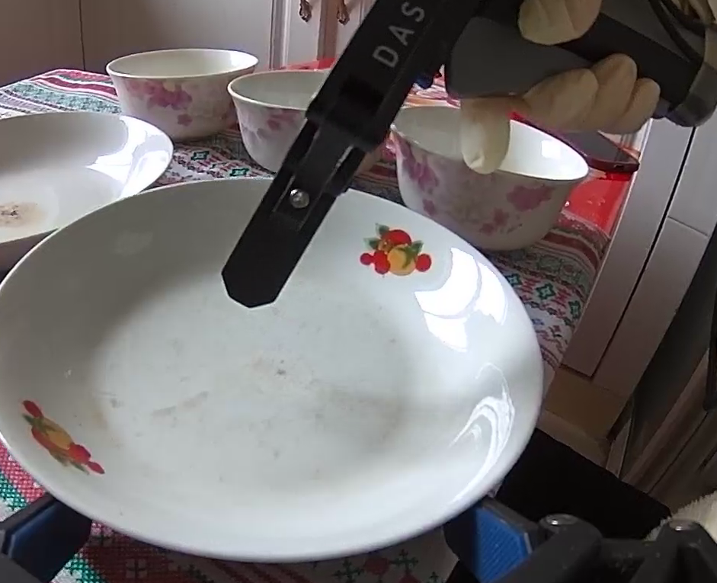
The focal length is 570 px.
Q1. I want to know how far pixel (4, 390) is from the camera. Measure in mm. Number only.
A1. 127

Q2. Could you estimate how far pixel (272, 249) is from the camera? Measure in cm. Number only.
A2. 15.5

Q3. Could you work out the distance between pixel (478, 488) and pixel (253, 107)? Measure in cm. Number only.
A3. 24.3

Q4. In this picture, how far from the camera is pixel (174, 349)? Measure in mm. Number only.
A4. 183

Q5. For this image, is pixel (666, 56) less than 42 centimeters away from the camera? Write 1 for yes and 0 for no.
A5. 1

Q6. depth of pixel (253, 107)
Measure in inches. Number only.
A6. 11.7

